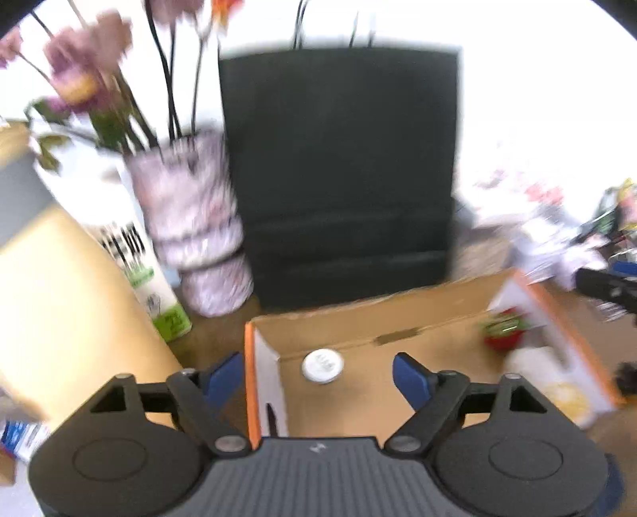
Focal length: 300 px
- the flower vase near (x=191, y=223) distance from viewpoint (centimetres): 29.6
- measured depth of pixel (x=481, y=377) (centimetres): 28.0
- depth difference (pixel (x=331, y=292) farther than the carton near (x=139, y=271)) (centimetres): 9.5
